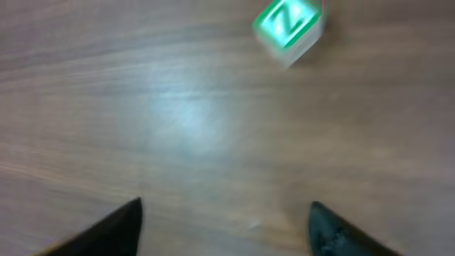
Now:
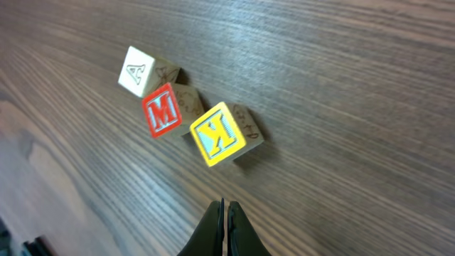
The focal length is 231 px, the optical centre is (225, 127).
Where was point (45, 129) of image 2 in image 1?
out of view
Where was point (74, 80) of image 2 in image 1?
out of view
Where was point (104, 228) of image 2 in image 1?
out of view
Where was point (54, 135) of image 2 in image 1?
out of view
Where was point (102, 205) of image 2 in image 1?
out of view
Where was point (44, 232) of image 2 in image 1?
out of view
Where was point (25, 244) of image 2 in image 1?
out of view
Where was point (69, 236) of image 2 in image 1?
out of view
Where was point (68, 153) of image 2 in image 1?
out of view
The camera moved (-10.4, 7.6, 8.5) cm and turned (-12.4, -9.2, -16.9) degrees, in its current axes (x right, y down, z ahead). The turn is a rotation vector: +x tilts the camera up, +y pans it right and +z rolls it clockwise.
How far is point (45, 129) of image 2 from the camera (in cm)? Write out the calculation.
Match in image 1: out of view, so can't triangulate
Depth ≈ 29.7 cm
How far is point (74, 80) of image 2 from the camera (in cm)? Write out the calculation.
Match in image 1: out of view, so can't triangulate
Depth ≈ 26.0 cm
